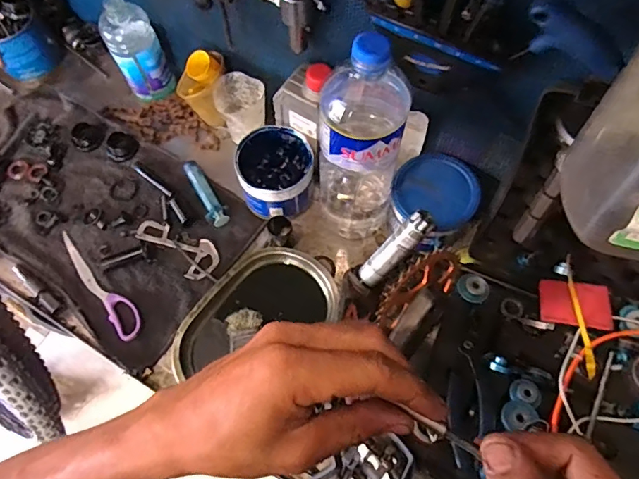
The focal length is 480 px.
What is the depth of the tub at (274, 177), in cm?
64.9
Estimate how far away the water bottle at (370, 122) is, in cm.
53.6
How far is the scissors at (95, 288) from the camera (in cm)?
63.7
